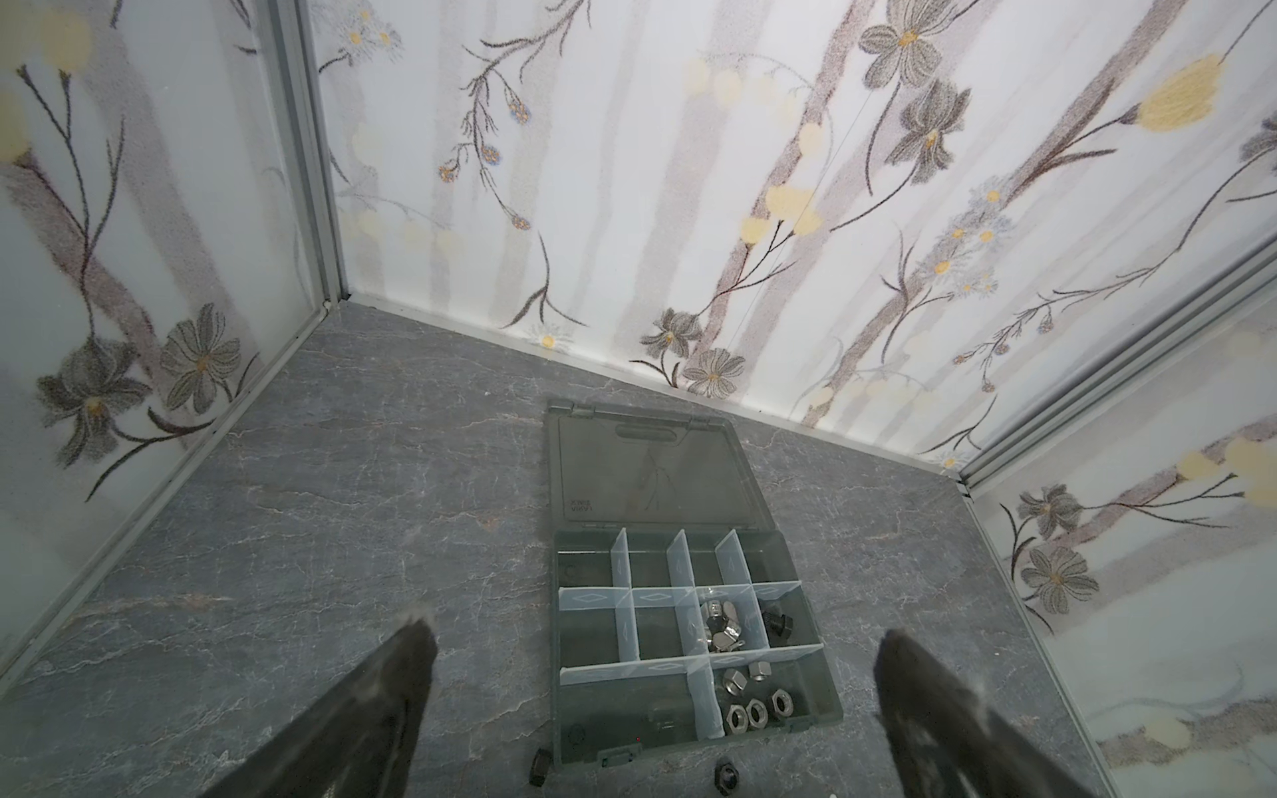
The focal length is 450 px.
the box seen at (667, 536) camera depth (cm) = 53
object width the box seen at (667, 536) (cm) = 30
